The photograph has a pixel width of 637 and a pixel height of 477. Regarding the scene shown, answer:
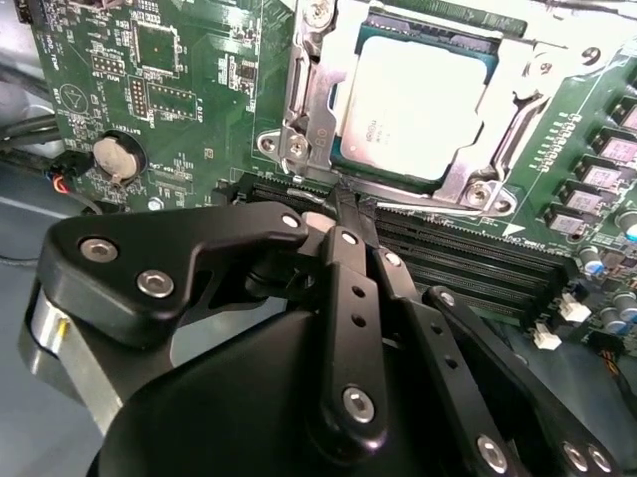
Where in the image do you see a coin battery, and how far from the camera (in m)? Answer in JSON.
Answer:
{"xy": [117, 157], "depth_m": 0.169}

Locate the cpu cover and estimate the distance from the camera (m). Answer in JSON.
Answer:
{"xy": [520, 85], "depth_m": 0.121}

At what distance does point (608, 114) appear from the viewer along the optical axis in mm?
125

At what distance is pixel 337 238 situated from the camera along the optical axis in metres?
0.114

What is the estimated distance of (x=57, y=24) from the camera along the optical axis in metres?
0.144

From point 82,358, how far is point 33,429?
3.80 inches

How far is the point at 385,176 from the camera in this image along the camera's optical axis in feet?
0.497

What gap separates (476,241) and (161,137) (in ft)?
0.454

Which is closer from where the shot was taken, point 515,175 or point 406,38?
point 406,38

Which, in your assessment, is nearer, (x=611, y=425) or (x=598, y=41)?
(x=598, y=41)

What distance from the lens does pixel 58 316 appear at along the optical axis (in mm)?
69

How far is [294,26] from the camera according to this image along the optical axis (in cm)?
12.5

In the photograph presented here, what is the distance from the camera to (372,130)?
13.7 centimetres

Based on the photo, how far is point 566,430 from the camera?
81 mm

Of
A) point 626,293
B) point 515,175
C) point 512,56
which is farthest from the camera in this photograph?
point 626,293

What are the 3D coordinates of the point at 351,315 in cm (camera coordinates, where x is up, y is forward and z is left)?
(-1.6, 8.3, -0.7)

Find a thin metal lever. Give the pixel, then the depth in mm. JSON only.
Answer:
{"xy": [302, 80], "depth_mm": 133}

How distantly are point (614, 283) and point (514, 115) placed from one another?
9.2 centimetres

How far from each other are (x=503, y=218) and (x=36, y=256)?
203 millimetres

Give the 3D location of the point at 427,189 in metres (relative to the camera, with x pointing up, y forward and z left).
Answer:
(0.019, 0.151, -0.041)
